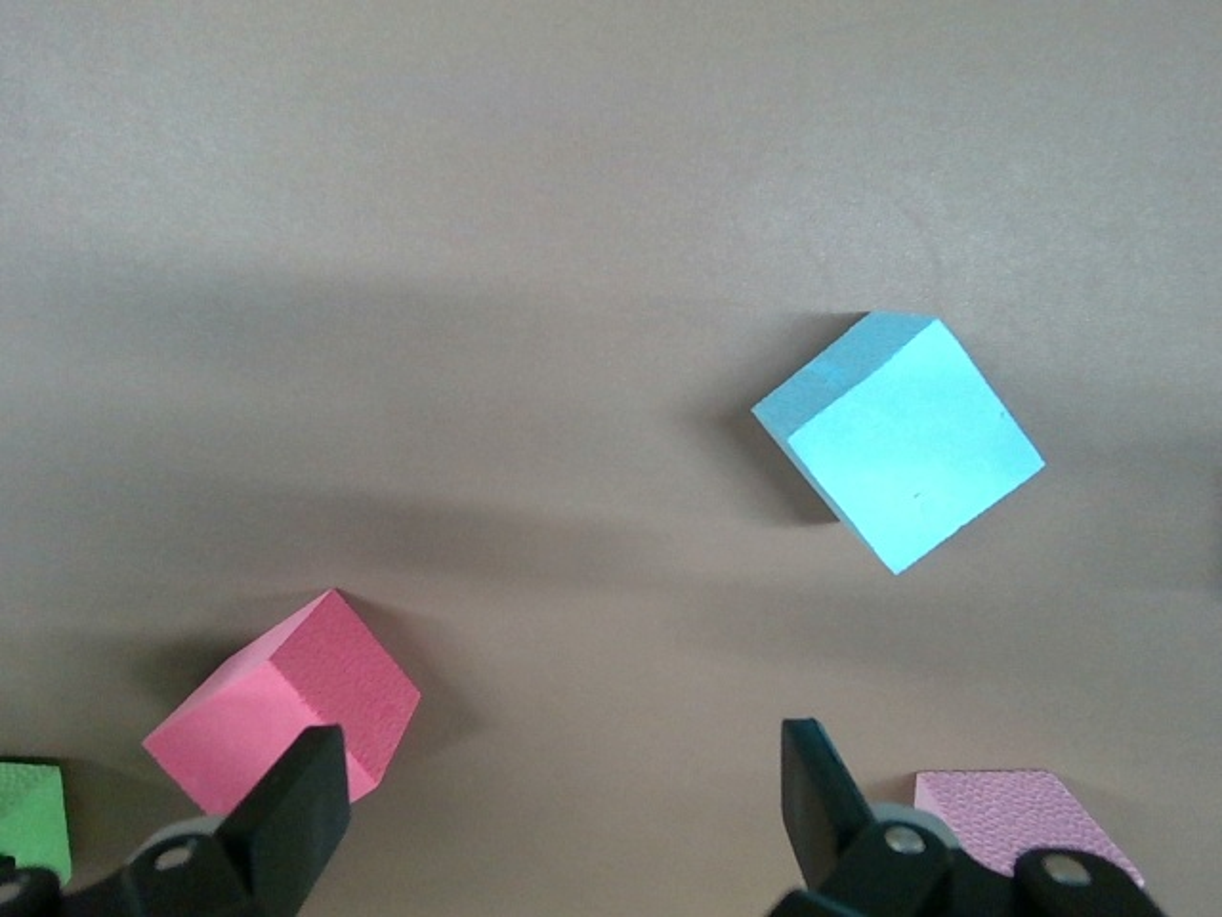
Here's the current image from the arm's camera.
- the light blue block near x=892, y=425 width (real): 6 cm
- the green block near x=31, y=788 range from camera: 32 cm
- the light blue block near x=892, y=425 distance from lens: 23 cm
